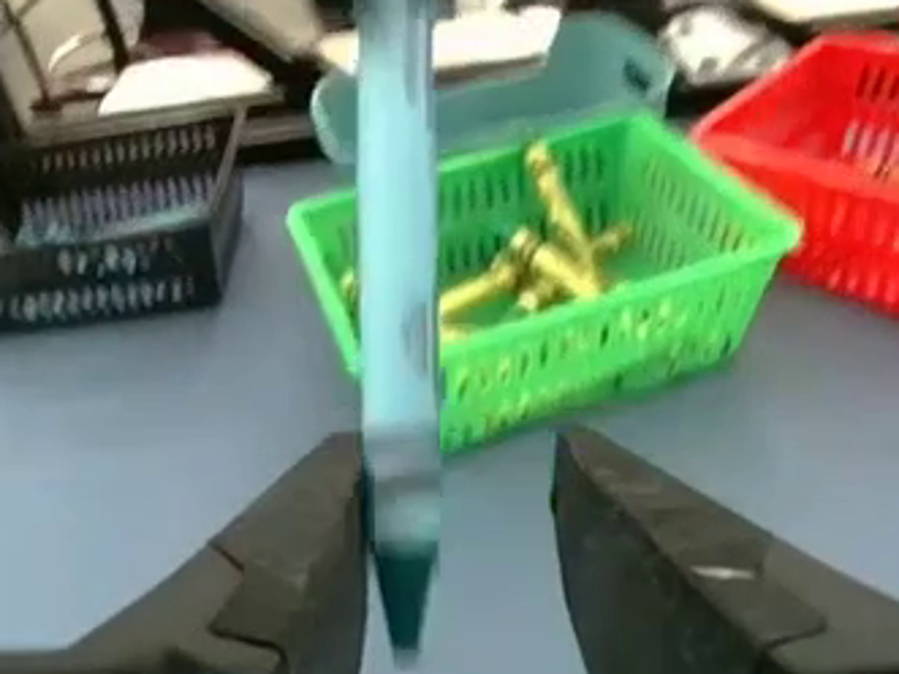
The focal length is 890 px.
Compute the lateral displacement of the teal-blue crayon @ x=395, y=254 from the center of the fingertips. About 0.3 in to the left, I think.
